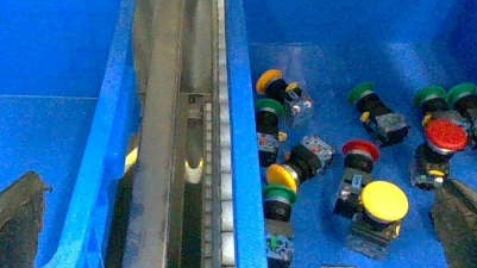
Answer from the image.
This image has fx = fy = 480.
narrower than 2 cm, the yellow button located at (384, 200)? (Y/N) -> N
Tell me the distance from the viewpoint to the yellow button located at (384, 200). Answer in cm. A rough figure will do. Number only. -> 42
